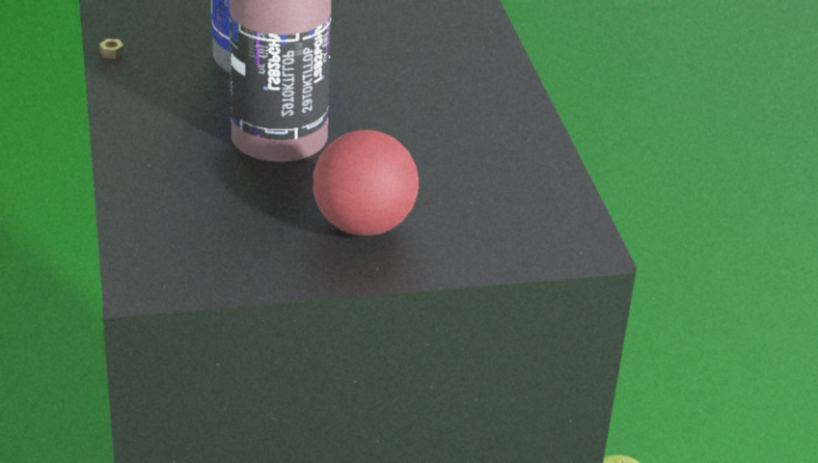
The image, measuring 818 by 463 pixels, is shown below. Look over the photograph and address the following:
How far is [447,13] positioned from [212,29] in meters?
0.168

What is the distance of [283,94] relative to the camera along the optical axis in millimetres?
893

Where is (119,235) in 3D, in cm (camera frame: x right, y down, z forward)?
(-15.6, 0.2, 85.4)

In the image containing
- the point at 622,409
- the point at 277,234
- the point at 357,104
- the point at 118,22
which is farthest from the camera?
the point at 622,409

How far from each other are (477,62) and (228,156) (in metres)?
0.192

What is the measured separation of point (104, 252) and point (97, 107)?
5.72 inches

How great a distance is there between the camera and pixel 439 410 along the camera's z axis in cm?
88.2

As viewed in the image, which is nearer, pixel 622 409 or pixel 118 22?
pixel 118 22

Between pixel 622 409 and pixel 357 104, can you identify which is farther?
pixel 622 409

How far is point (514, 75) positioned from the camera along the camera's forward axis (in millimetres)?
1012

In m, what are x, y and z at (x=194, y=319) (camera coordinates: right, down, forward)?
(-0.109, 0.045, 0.809)

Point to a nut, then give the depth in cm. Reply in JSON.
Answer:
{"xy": [111, 48], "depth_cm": 100.0}

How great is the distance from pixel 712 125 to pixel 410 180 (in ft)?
5.214

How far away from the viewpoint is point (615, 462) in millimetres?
1674

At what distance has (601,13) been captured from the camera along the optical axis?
8.611ft

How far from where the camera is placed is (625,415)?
183.9cm

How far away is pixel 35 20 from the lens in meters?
2.508

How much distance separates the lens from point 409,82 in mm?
999
